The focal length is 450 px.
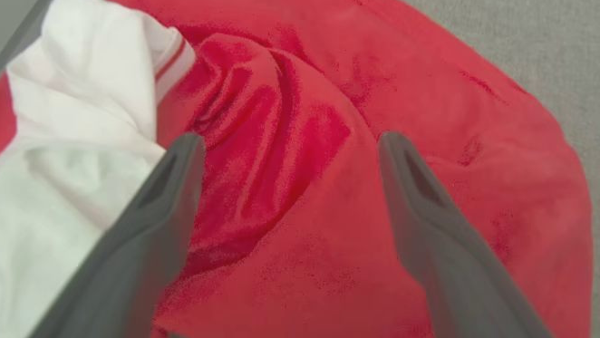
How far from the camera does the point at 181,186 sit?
0.284ft

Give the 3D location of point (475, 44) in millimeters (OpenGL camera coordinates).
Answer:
(101, 72, -247)

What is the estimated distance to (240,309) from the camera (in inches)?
6.40

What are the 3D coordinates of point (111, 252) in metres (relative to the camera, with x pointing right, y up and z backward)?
(-0.030, -0.013, -0.073)

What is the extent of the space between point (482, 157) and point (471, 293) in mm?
153

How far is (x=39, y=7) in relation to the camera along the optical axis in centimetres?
59.1

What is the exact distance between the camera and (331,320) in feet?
0.527

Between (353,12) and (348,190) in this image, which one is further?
(353,12)

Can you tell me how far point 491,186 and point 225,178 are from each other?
0.116 meters

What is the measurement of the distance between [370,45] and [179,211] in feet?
0.594

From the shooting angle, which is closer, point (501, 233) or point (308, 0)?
point (501, 233)

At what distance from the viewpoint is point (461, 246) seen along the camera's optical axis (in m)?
0.074

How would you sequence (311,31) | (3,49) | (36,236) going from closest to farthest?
(36,236) → (311,31) → (3,49)

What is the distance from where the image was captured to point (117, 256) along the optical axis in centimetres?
7.2

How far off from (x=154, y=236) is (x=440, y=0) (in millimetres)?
247

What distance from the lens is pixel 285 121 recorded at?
0.630 feet

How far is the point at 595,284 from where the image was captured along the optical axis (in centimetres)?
19.6

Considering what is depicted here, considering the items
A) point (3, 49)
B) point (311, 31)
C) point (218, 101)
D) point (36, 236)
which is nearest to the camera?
point (36, 236)

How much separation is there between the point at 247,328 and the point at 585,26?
9.97 inches

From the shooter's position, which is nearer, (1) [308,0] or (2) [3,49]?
(1) [308,0]

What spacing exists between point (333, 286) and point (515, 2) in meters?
0.214

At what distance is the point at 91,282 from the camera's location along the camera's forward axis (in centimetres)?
6.8

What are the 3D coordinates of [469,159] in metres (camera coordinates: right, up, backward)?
(0.080, 0.005, -0.210)
